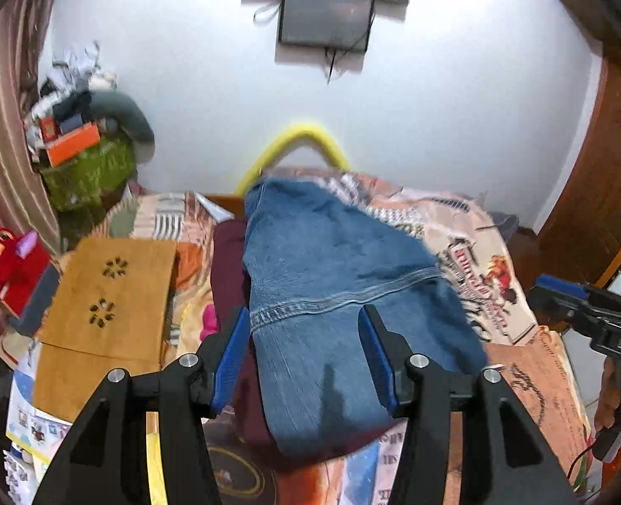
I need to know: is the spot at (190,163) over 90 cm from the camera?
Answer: Yes
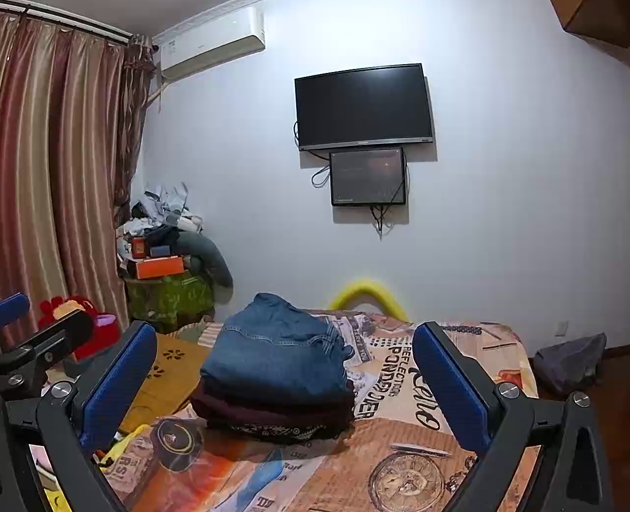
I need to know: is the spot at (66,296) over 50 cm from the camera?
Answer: Yes
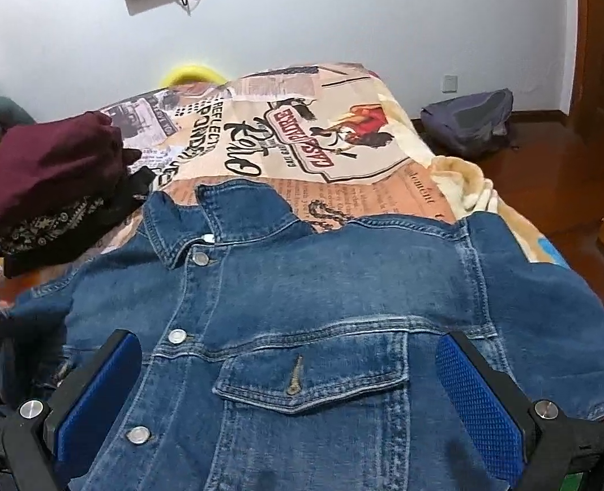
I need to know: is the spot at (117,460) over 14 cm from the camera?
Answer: Yes
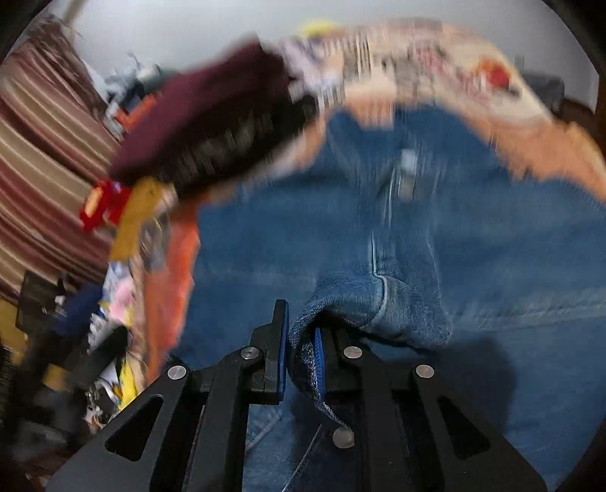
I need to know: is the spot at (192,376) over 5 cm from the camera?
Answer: Yes
